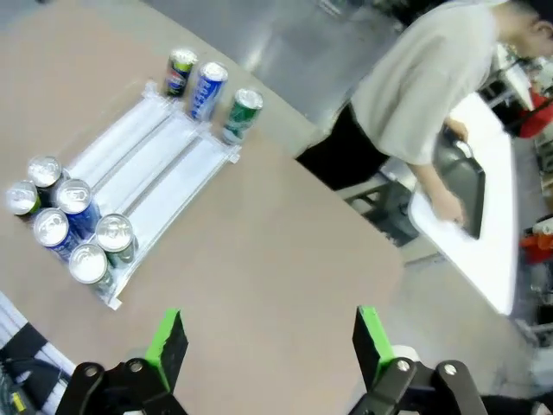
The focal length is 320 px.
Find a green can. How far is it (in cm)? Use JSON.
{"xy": [248, 99], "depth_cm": 53.6}
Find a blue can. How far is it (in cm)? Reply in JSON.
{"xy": [75, 202], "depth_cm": 35.3}
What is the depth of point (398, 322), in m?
1.712
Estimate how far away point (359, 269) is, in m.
0.664
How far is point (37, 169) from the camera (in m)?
0.356
